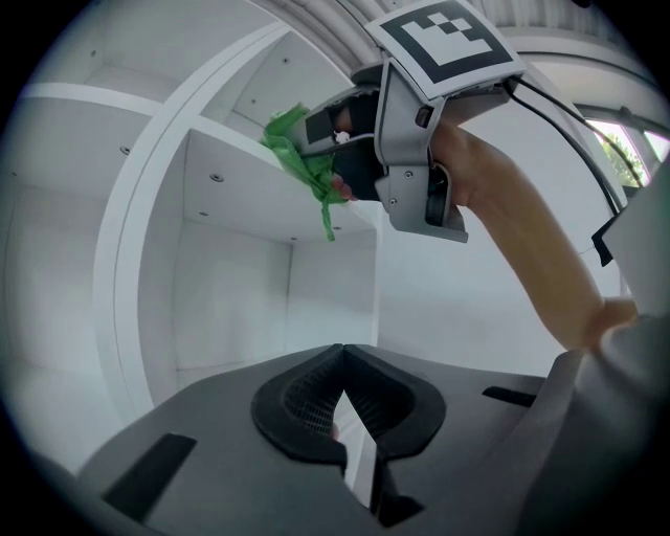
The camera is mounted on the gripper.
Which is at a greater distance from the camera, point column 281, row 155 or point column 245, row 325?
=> Point column 245, row 325
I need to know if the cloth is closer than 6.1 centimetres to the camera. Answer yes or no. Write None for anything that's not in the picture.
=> No
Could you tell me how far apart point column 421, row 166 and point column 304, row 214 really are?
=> About 16.1 centimetres
